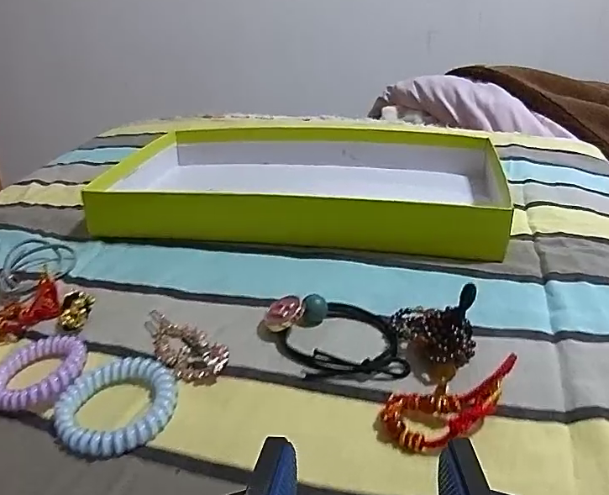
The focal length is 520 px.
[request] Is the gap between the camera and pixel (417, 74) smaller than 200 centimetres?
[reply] yep
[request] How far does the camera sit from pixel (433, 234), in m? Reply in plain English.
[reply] From where the picture was taken, pixel (433, 234) is about 0.284 metres away.
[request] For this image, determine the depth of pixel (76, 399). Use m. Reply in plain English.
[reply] The range from the camera to pixel (76, 399) is 0.197 metres.
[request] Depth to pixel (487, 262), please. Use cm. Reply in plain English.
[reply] The z-distance from the camera to pixel (487, 262) is 28.3 centimetres.
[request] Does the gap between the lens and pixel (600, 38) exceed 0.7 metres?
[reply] yep
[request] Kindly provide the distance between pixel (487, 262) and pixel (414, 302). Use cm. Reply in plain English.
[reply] A straight line from pixel (487, 262) to pixel (414, 302) would be 6.2 centimetres long.
